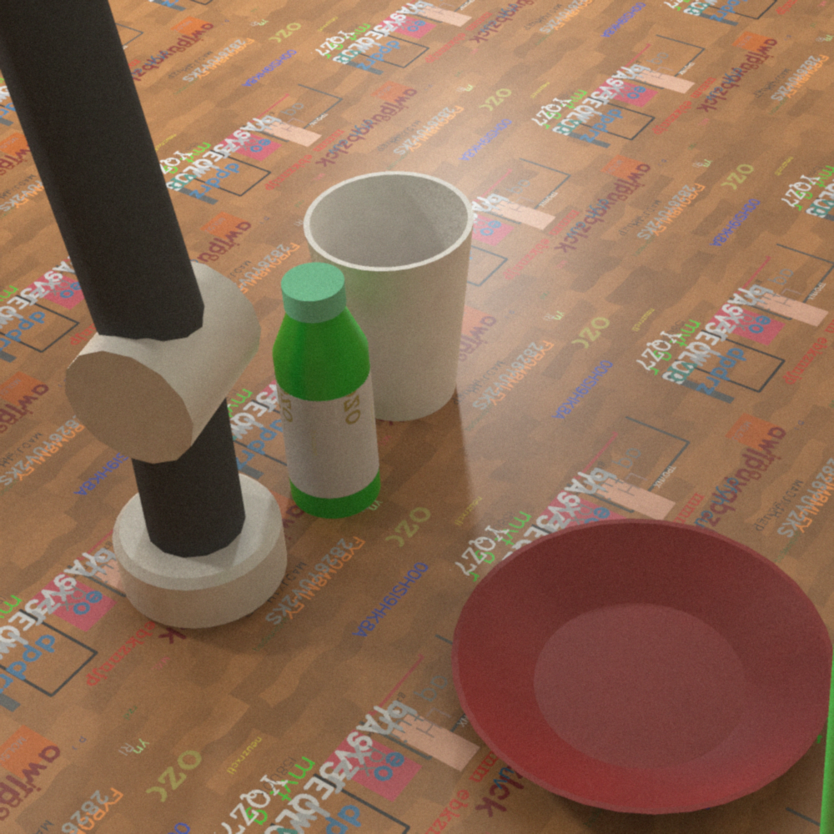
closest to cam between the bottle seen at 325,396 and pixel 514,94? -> The bottle seen at 325,396
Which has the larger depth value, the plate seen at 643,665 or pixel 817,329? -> Pixel 817,329
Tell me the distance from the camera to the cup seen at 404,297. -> About 0.868m
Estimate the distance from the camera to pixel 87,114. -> About 0.668m
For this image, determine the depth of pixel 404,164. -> About 1.123m
